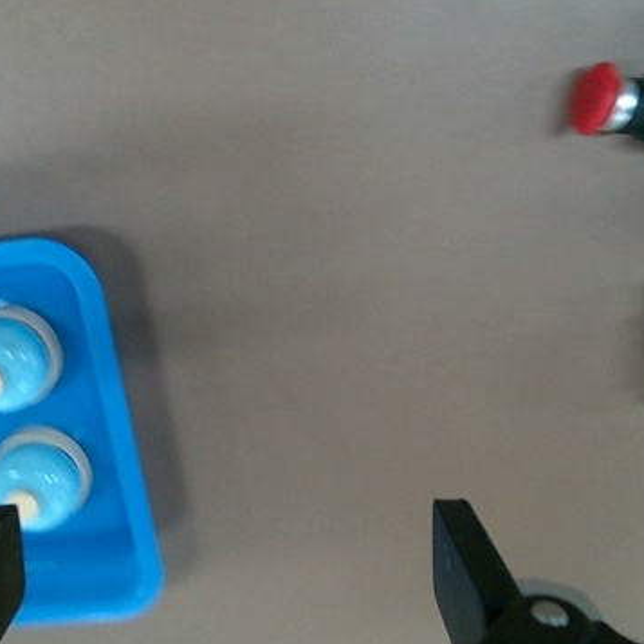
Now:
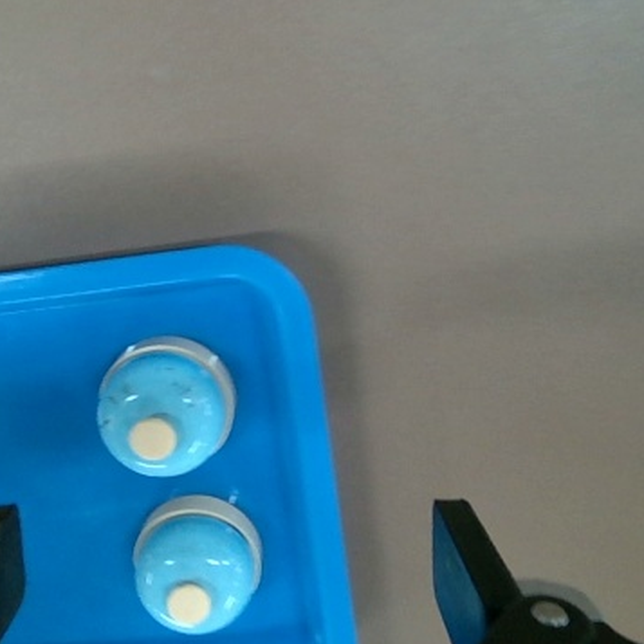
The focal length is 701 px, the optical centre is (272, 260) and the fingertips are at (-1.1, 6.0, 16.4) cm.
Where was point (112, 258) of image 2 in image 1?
out of view
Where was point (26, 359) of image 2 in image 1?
out of view
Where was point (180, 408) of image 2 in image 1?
[6, 361]
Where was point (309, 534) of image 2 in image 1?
[115, 456]
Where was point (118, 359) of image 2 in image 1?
out of view
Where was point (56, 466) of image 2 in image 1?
out of view
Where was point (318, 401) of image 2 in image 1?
[112, 359]
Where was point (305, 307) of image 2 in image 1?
[97, 288]
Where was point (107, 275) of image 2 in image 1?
out of view
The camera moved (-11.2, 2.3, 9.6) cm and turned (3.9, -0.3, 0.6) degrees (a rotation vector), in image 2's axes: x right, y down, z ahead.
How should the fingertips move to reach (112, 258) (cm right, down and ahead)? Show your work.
In image 1: out of view, so can't triangulate
Depth by eye ≈ 30.2 cm
Right of the camera = (x - centre x) * depth / focal length = (112 - 272) * 30.2 / 701 = -6.9 cm
Down from the camera = (y - centre y) * depth / focal length = (258 - 260) * 30.2 / 701 = -0.1 cm
Offset = (right, down, depth) - fingertips = (-6.9, -0.1, 30.2) - (-1.1, 6.0, 16.4) = (-5.8, -6.1, 13.8) cm
If I closed now, would that point be between the fingertips? no
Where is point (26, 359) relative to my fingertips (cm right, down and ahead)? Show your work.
In image 1: out of view, so can't triangulate
Depth by eye ≈ 34.5 cm
Right of the camera = (x - centre x) * depth / focal length = (26 - 272) * 34.5 / 701 = -12.1 cm
Down from the camera = (y - centre y) * depth / focal length = (359 - 260) * 34.5 / 701 = 4.9 cm
Offset = (right, down, depth) - fingertips = (-12.1, 4.9, 34.5) - (-1.1, 6.0, 16.4) = (-11.0, -1.1, 18.1) cm
If I closed now, would that point be between the fingertips? no
